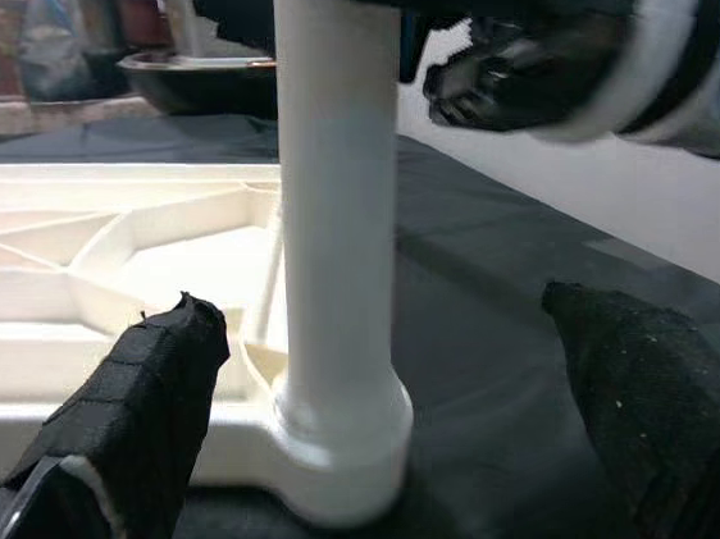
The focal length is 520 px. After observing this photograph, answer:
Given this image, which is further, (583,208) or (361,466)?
(583,208)

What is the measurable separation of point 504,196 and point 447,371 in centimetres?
32.3

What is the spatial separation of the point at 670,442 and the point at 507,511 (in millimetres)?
145

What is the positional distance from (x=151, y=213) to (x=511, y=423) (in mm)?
273

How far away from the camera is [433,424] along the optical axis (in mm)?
236

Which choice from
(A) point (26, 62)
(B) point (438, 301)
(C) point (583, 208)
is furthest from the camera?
(A) point (26, 62)

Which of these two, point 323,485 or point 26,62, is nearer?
point 323,485

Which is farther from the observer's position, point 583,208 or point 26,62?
point 26,62

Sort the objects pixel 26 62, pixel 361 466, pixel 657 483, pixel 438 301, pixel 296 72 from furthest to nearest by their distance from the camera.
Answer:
1. pixel 26 62
2. pixel 438 301
3. pixel 361 466
4. pixel 296 72
5. pixel 657 483

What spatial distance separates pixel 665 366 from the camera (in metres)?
0.07

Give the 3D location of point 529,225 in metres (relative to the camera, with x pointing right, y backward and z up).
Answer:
(0.153, -0.474, 0.039)

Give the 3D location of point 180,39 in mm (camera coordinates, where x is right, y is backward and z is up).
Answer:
(-293, -846, 376)

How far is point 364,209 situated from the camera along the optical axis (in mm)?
150

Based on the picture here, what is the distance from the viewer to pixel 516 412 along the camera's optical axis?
24.5cm

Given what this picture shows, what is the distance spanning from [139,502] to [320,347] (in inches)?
3.96

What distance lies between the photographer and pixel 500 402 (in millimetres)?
252

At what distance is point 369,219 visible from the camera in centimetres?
15.2

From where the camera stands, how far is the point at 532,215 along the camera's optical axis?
1.635ft

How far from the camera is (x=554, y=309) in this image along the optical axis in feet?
0.36

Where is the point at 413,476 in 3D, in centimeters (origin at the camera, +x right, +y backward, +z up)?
(2.1, -20.9, -8.2)

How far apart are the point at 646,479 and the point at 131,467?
69 mm

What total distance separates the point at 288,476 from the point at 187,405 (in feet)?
0.38

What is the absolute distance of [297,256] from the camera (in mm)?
157
